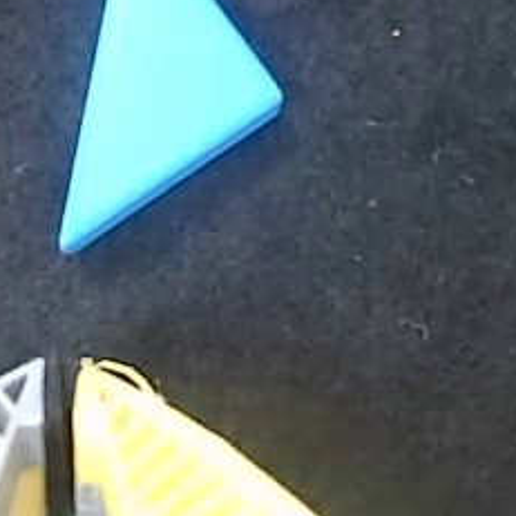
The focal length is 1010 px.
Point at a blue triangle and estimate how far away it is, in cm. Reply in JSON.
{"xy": [166, 83], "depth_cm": 12.7}
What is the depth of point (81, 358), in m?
0.13
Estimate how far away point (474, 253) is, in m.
0.13
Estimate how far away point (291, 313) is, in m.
0.13
